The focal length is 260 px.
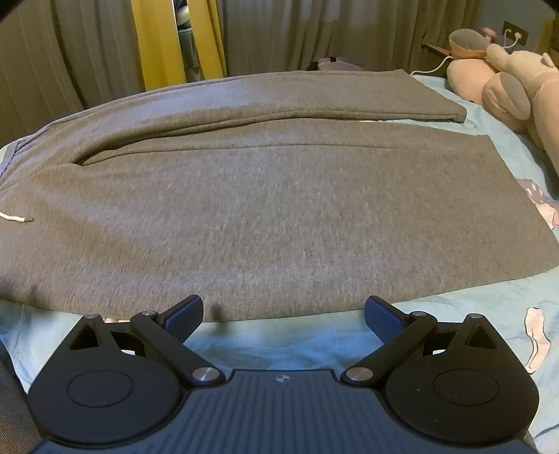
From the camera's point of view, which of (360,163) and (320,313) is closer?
(320,313)

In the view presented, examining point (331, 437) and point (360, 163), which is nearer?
point (331, 437)

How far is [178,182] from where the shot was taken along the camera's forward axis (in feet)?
0.863

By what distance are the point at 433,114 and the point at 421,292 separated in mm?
333

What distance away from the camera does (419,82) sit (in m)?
0.441

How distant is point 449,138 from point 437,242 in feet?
0.714

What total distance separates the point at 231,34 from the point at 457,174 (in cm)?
109.9

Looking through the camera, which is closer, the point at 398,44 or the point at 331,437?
the point at 331,437

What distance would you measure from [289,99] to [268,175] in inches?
6.49

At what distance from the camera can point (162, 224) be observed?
229mm

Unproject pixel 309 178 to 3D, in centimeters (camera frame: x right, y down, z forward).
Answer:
(2.5, -6.0, 26.3)

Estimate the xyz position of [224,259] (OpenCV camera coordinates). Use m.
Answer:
(-0.049, 0.018, 0.208)

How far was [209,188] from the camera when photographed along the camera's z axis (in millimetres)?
257

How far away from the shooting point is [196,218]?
9.22 inches

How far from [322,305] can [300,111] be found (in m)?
0.264

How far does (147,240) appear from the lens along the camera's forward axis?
0.218m

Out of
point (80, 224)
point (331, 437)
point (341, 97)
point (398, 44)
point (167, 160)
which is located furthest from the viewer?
point (398, 44)

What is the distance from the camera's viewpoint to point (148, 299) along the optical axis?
0.602ft

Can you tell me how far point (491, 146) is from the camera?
315mm

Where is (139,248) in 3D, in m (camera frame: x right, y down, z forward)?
(-0.132, 0.010, 0.212)

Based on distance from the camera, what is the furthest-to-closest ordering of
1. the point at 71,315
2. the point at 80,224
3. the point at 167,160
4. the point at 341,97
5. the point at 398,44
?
1. the point at 398,44
2. the point at 341,97
3. the point at 167,160
4. the point at 80,224
5. the point at 71,315

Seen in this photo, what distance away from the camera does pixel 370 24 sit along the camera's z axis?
890 millimetres

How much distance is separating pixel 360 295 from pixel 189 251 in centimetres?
14.5
